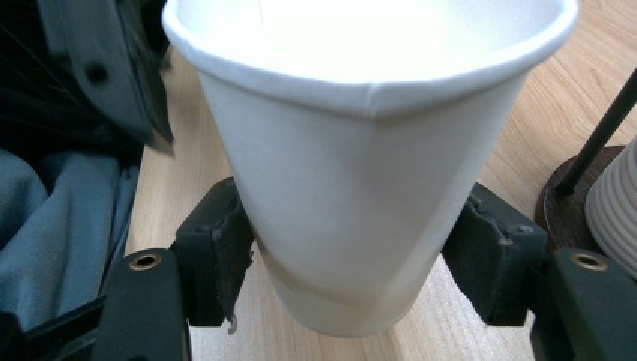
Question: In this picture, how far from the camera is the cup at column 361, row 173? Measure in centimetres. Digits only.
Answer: 5

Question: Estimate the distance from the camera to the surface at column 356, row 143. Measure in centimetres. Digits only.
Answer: 4

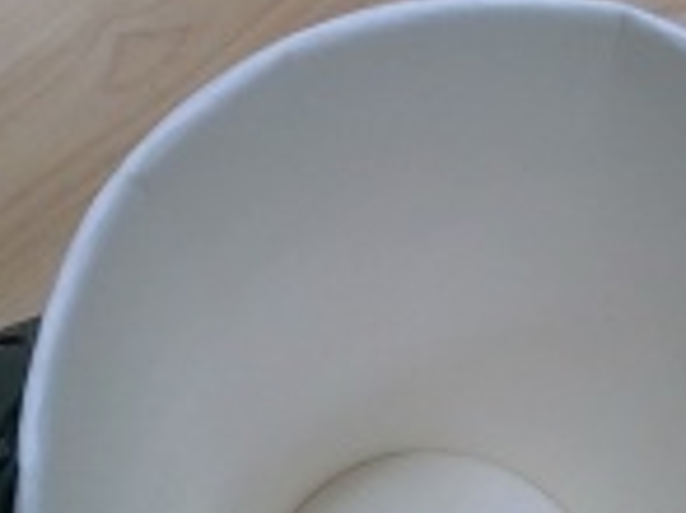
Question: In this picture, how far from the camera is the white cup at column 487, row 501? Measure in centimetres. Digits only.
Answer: 15

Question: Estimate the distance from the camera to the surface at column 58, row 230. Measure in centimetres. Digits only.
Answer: 19

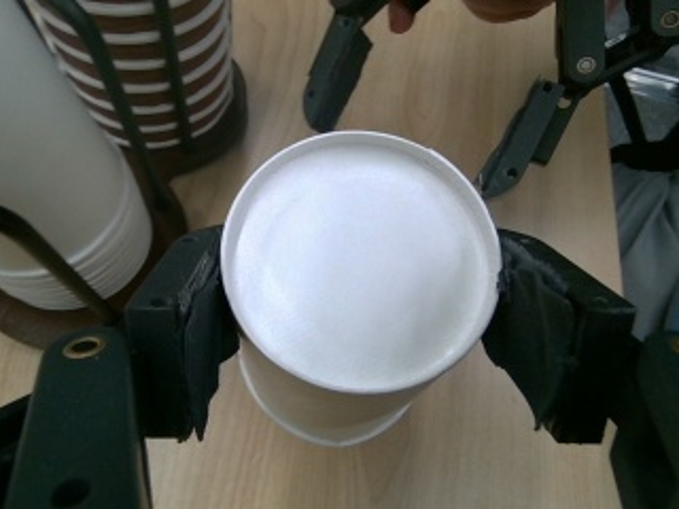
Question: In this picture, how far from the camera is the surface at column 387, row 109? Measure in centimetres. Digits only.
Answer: 30

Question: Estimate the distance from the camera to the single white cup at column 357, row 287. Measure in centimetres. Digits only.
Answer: 9

